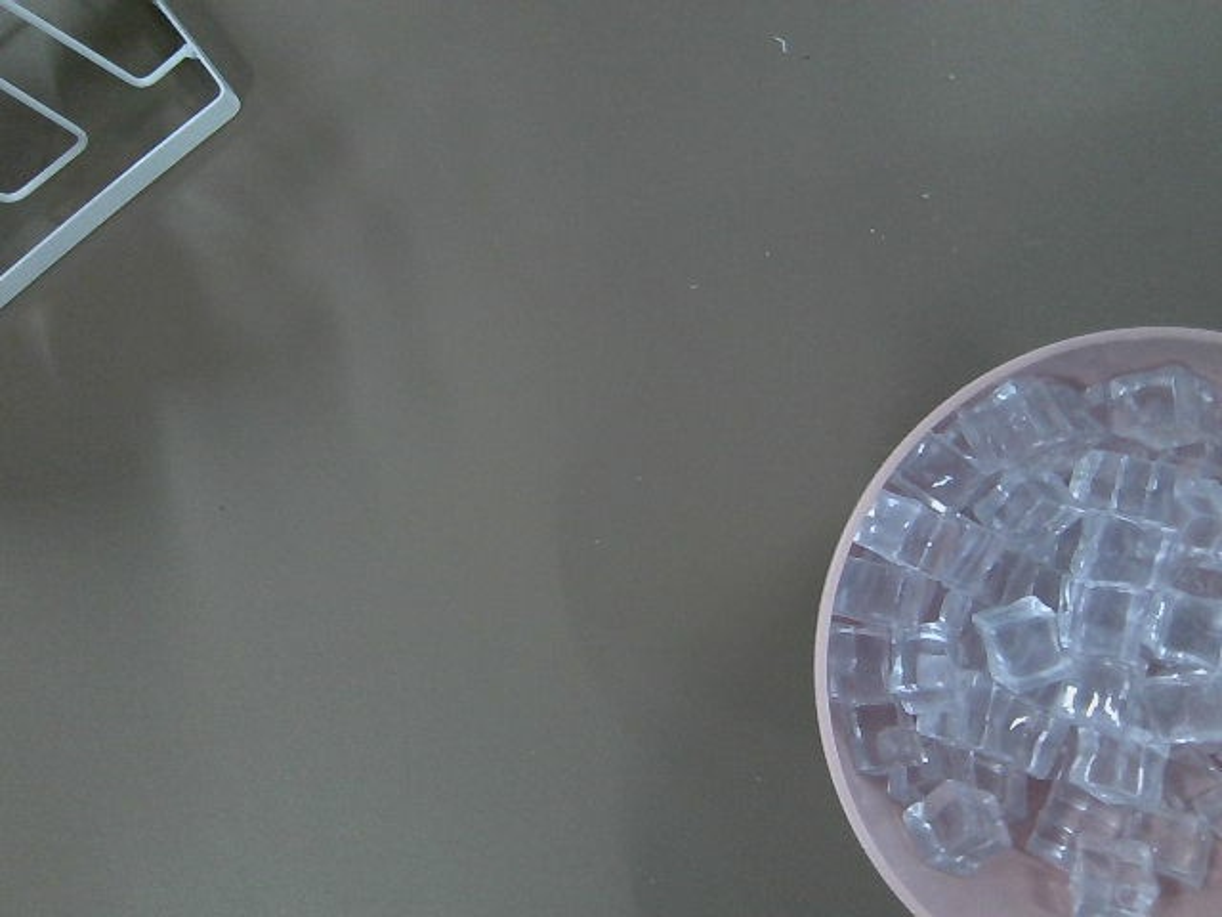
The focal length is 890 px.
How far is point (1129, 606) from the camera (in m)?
0.286
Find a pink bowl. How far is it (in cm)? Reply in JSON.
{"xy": [1016, 887], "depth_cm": 29.4}
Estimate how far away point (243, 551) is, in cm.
36.3
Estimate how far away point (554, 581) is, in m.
0.357
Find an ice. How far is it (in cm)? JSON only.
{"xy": [957, 826], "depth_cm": 29.0}
